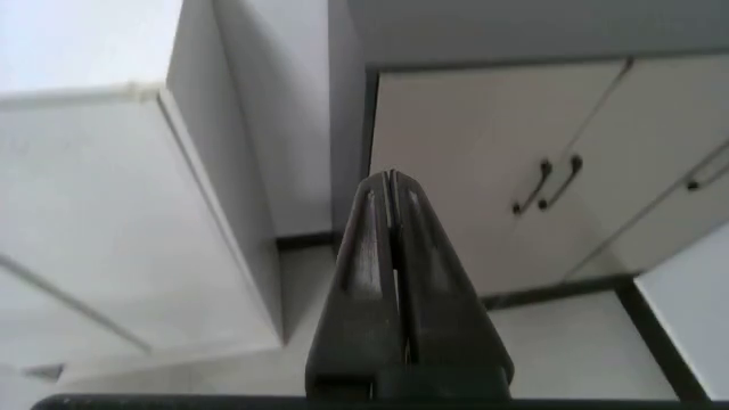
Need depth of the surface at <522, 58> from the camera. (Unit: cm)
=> 47.1 centimetres.
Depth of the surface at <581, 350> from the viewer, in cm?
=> 112.9 centimetres.
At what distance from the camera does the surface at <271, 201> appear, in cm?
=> 106.1 centimetres.
